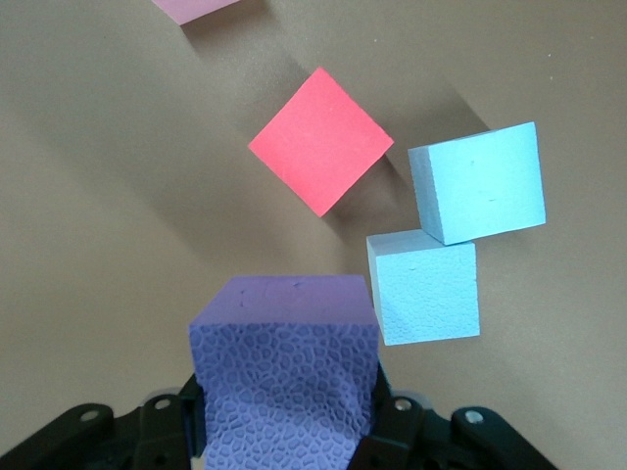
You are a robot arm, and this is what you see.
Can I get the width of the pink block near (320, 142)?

0.059 m

